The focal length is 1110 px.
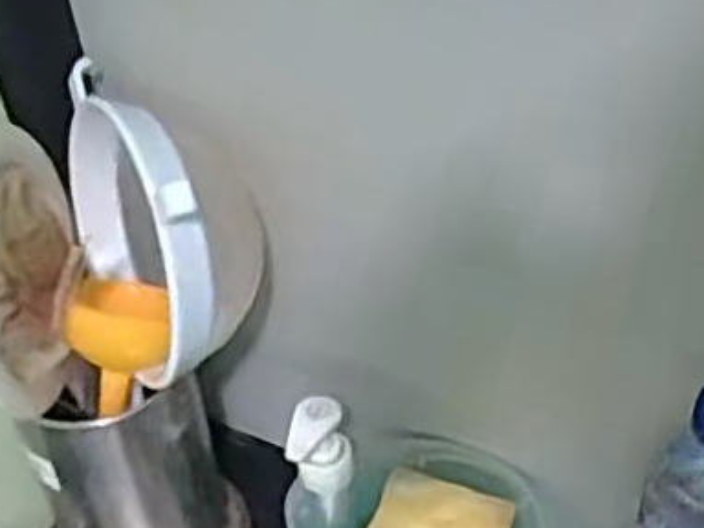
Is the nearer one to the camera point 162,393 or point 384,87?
point 384,87

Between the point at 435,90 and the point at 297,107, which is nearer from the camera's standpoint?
the point at 435,90

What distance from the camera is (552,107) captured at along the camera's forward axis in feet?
1.479

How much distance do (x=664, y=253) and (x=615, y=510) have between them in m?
0.218

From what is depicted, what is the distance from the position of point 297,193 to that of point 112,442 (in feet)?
0.577

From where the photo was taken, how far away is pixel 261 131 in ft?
1.868

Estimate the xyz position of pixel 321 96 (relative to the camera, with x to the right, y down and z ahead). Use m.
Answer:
(-0.013, -0.076, 0.524)

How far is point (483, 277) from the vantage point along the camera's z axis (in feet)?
1.863

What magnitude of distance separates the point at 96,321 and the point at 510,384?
0.736ft

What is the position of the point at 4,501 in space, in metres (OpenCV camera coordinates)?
(-0.215, 0.149, 0.714)

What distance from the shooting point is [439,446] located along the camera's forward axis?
0.685 meters

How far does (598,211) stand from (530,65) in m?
0.091

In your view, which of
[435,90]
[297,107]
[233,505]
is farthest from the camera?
[233,505]

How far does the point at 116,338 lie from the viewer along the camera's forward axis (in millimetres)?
573

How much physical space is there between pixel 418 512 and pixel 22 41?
1.060 feet

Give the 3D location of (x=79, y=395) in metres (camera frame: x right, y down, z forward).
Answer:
(-0.151, 0.074, 0.639)

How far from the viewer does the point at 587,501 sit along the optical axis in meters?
0.657

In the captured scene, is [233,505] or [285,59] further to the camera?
[233,505]

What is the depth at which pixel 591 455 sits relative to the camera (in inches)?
24.81

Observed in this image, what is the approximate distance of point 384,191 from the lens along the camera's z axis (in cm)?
55.4

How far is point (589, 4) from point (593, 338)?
0.223 meters

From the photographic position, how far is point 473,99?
47.1cm

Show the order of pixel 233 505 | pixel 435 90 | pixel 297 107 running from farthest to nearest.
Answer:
pixel 233 505
pixel 297 107
pixel 435 90
